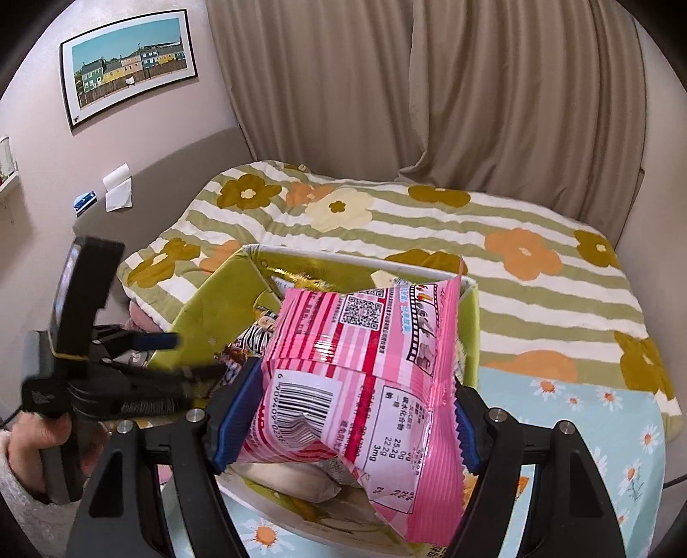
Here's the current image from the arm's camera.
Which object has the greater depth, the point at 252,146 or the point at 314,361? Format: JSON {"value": "point at 252,146"}
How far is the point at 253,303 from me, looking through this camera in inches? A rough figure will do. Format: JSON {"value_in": 15}
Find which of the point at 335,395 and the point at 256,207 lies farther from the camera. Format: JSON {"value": "point at 256,207"}
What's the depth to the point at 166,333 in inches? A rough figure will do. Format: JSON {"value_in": 9}
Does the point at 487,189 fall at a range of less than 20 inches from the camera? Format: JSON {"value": false}
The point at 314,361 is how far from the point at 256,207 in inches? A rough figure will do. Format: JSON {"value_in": 42}
